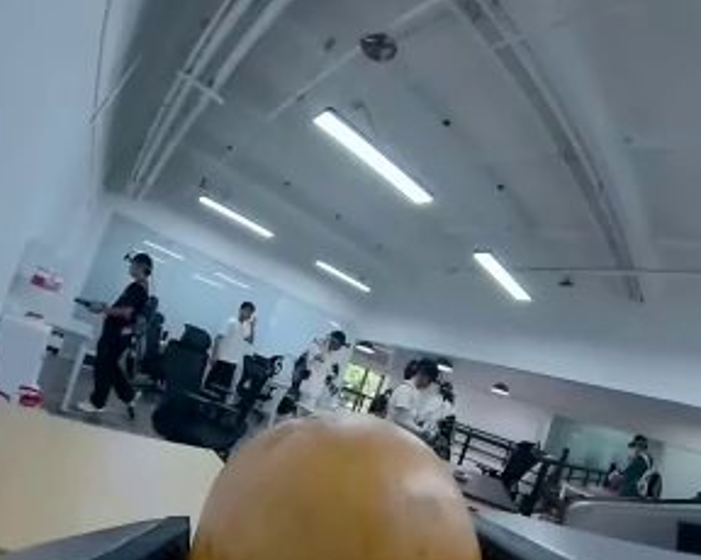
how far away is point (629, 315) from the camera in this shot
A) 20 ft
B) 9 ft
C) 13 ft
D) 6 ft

C)

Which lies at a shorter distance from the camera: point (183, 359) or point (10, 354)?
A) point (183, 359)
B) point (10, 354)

B)

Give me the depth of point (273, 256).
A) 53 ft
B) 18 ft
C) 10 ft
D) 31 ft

B)

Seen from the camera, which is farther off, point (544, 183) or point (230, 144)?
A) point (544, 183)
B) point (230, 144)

B)

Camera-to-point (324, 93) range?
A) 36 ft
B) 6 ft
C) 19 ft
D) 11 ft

D)

